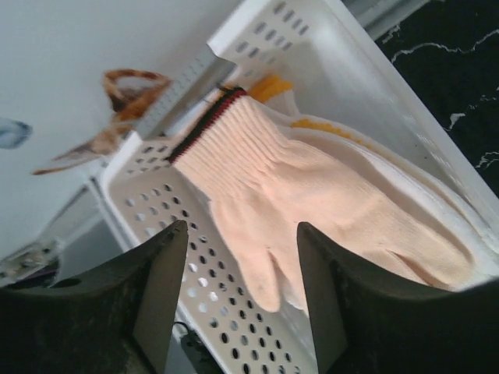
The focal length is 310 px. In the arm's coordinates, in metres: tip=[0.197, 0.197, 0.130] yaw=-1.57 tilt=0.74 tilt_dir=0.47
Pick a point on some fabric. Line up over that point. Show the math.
Fabric: at (266, 182)
Spot straight below the gripper: (287, 191)
Gap right in the picture ≈ -0.016 m
Gap up in the picture ≈ 0.006 m
Picture right, in the arm's axes = (cos(yaw), sin(yaw)) = (cos(-1.57), sin(-1.57)) = (0.001, -1.000)
Picture up, in the arm's axes = (-sin(yaw), cos(yaw)) = (1.000, 0.001)
Move = gap right × picture right + gap up × picture up = -0.016 × (0.001, -1.000) + 0.006 × (1.000, 0.001) = (0.006, 0.016) m
Goal = tip + move = (0.197, 0.197) + (0.006, 0.016) = (0.203, 0.213) m
Distance to move = √(0.006² + 0.016²) = 0.017 m
Already lined up (within 0.02 m)? 0.017 < 0.02, so yes
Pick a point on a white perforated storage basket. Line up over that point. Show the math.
White perforated storage basket: at (310, 42)
Spot straight below the gripper: (287, 191)
Gap right in the picture ≈ 0.006 m
Gap up in the picture ≈ 0.107 m
Picture right, in the arm's axes = (cos(yaw), sin(yaw)) = (cos(-1.57), sin(-1.57)) = (0.001, -1.000)
Picture up, in the arm's axes = (-sin(yaw), cos(yaw)) = (1.000, 0.001)
Move = gap right × picture right + gap up × picture up = 0.006 × (0.001, -1.000) + 0.107 × (1.000, 0.001) = (0.107, -0.006) m
Goal = tip + move = (0.197, 0.197) + (0.107, -0.006) = (0.304, 0.191) m
Distance to move = √(0.107² + (-0.006)²) = 0.107 m
Already lined up (within 0.02 m)? 0.107 ≥ 0.02, so no
